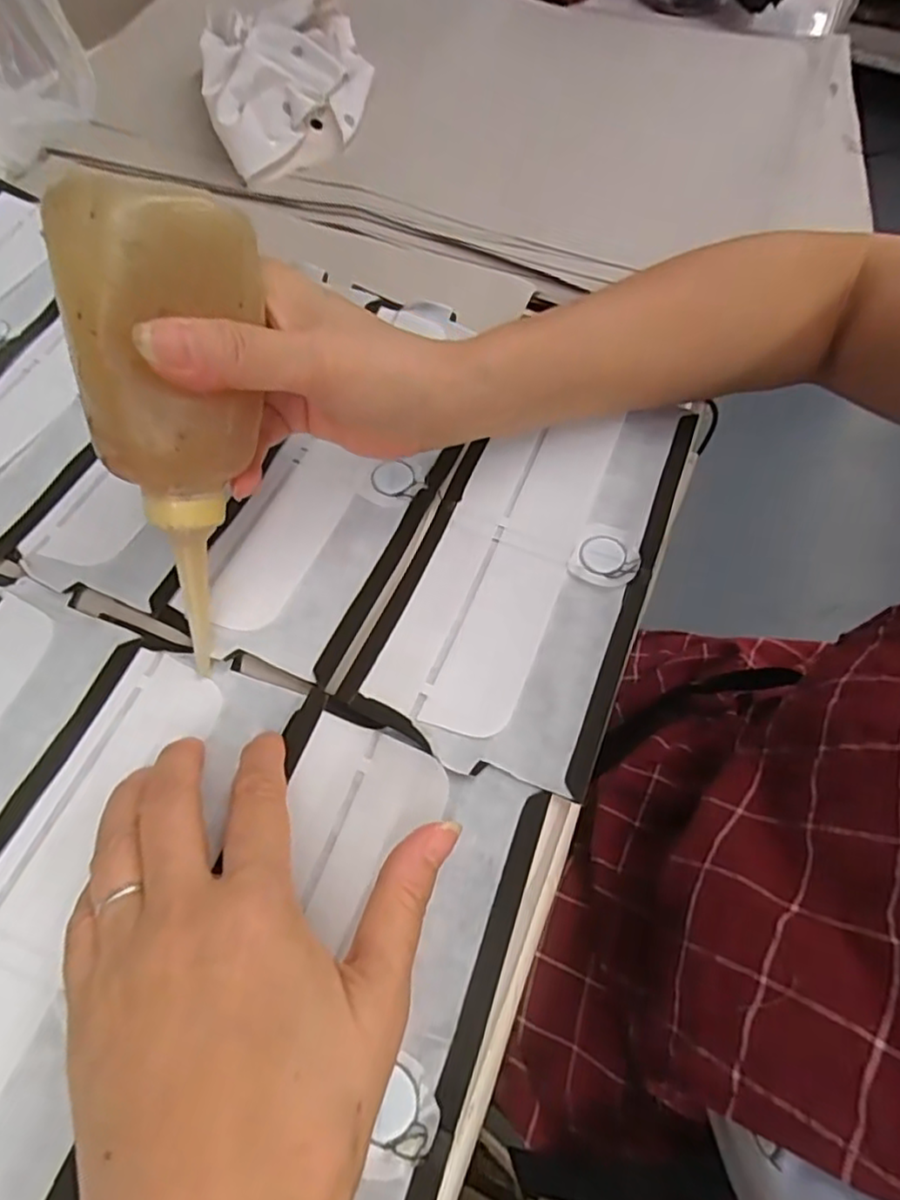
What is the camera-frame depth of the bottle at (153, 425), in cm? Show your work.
Edges: (104, 176), (204, 675)
True size across the line of sight ≈ 19.2 cm
Apparent size = √((204 - 104)² + (675 - 176)²) = 509 px
Focal length ≈ 650 px
Distance = focal length · true size / apparent size = 650 · 19.2 / 509 = 24.5 cm
